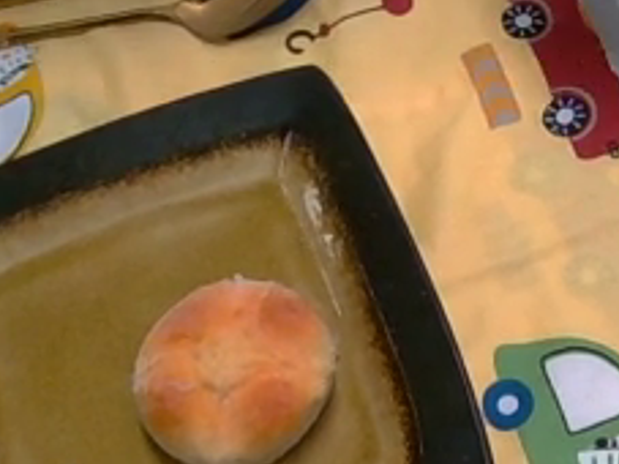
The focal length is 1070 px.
Which of the two, the small round orange-blushed bun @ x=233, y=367 or the square dark-brown glazed plate @ x=9, y=296, is longer in real life? -> The square dark-brown glazed plate
Which direction, right or left, would a robot push the square dark-brown glazed plate @ x=9, y=296 to get it to the small round orange-blushed bun? -> Right
Which direction on screen, down or up, brings the square dark-brown glazed plate @ x=9, y=296 to the small round orange-blushed bun? -> Down
